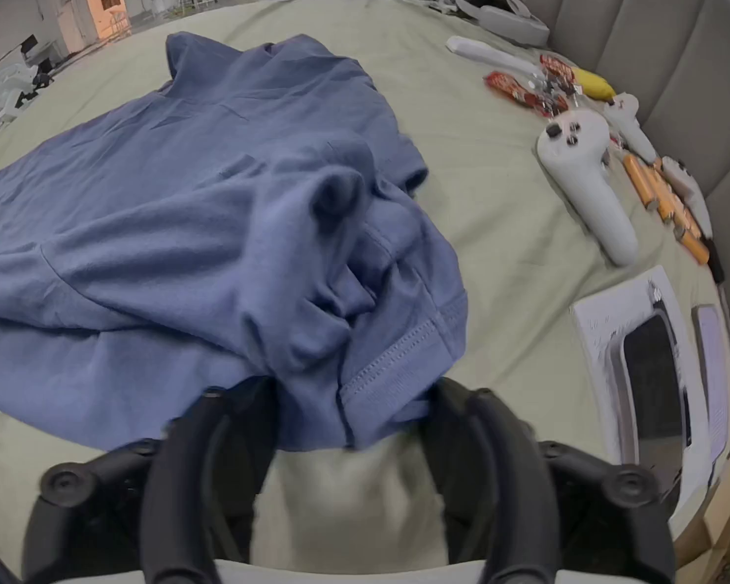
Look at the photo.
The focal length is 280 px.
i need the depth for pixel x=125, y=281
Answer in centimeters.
10.9 cm
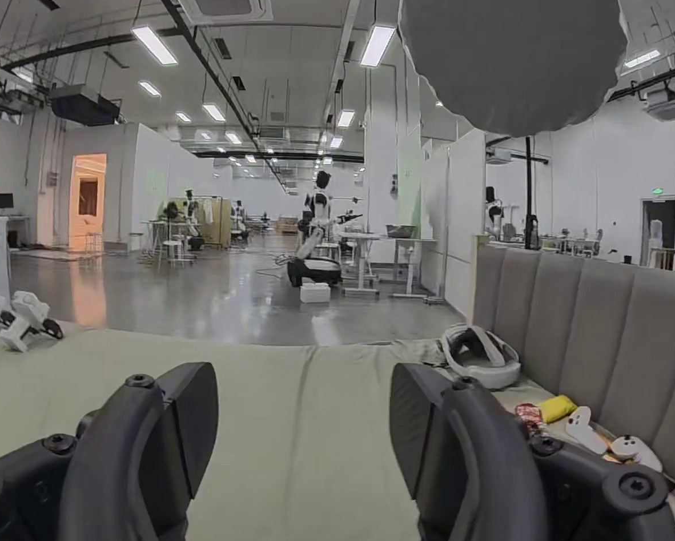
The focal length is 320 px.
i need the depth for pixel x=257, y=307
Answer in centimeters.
330.1 cm
